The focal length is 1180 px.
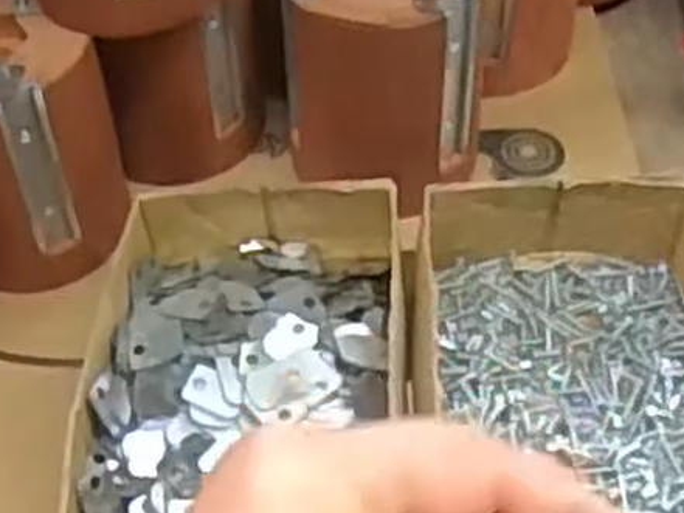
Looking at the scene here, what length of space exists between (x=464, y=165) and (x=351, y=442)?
0.296 meters

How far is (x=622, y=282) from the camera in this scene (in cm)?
45.3

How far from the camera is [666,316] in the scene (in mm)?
438

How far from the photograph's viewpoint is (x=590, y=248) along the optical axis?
1.499 ft

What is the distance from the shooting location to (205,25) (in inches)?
17.83

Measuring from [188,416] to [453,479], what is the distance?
18.0 centimetres

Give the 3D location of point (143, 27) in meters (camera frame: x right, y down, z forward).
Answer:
(-0.072, -0.084, 0.420)

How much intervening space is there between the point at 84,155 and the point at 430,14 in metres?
0.141

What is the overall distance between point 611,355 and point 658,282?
0.036 meters

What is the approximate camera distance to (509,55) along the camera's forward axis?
0.523 meters

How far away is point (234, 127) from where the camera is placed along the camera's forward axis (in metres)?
0.503

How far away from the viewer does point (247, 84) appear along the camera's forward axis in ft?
1.632

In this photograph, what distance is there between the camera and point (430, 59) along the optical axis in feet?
1.421

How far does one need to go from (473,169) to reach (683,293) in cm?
10.6

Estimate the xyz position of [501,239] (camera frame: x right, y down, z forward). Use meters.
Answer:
(0.059, -0.007, 0.449)

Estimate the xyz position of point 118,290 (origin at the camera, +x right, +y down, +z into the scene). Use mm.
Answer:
(-78, 12, 406)

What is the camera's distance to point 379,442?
8.47 inches

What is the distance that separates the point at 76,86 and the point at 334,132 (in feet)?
0.343
